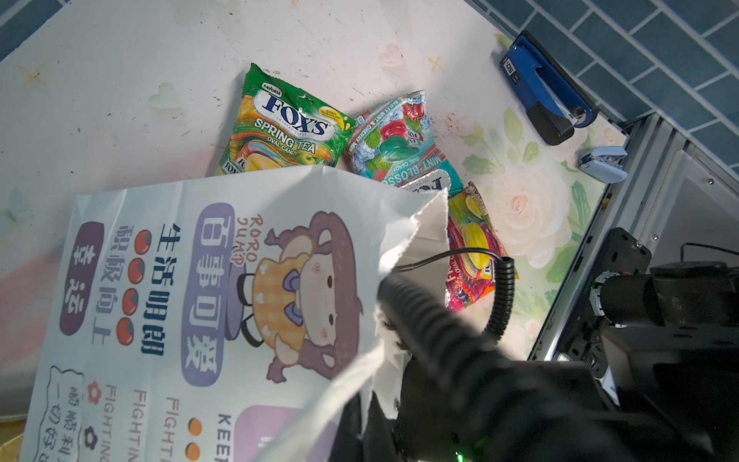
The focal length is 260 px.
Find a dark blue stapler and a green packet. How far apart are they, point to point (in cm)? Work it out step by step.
Dark blue stapler: pixel (560, 108), depth ≈ 37.2 cm
Green packet: pixel (288, 129), depth ≈ 29.3 cm
Gap in the image plane ≈ 37.4 cm
Depth gap = 37.2 − 29.3 = 7.9 cm
Total distance = √(gap in the image plane² + depth gap²) = √(37.4² + 7.9²) = 38.2 cm
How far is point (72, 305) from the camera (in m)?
0.157
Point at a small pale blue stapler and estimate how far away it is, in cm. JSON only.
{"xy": [599, 162], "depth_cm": 38.1}
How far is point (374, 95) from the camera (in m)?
0.359
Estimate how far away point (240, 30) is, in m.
0.333
